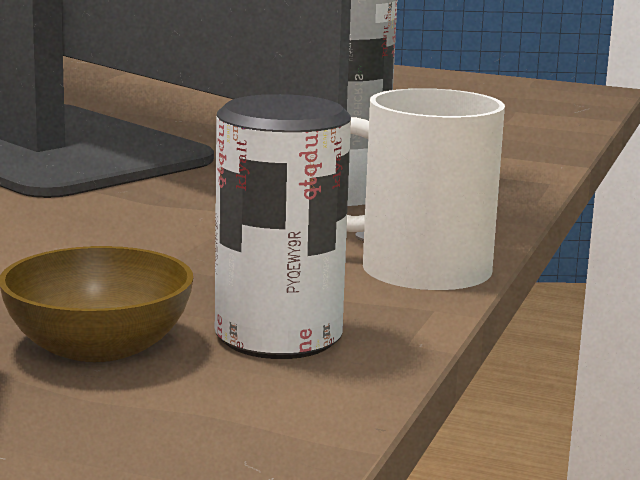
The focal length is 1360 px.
Question: Say the depth of the can located at x=281, y=224. (in centimetres)
Answer: approximately 65.0 cm

Question: Tell me how much more distant the spot at x=387, y=85 is than the bowl located at x=96, y=288. (in centimetres)
Answer: approximately 21.2 cm

Question: How far is the bowl located at x=96, y=288 from the mug located at x=430, y=187, in centimetres?
Answer: approximately 19.4 cm

Question: What depth would a depth sensor at the camera report for the mug located at x=430, y=187, in centimetres?
Answer: approximately 76.1 cm

Question: So how far is the spot at x=18, y=206 from the can located at x=281, y=224, in centimetres?
Answer: approximately 31.7 cm

Question: Is the gap between the camera and the spot at x=90, y=189 smaller than 60 cm?
Answer: no

Question: Range to the spot at x=613, y=203, in centimetres?
Answer: approximately 202.2 cm

